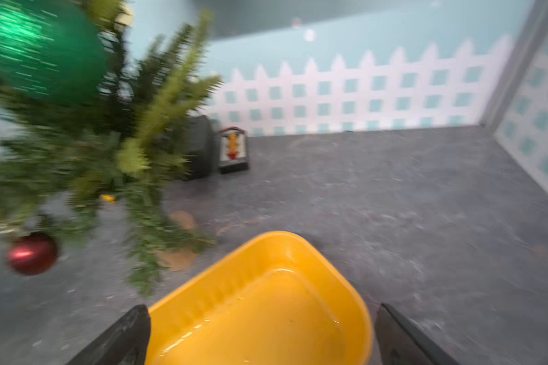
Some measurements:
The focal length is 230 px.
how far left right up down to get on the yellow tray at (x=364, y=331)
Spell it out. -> Right by nine centimetres, down by twelve centimetres
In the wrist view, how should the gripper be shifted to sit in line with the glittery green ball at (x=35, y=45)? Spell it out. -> Left by twelve centimetres, up by ten centimetres
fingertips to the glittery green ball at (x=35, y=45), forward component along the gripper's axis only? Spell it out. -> Eight centimetres
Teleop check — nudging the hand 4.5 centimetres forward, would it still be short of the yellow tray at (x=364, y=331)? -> Yep
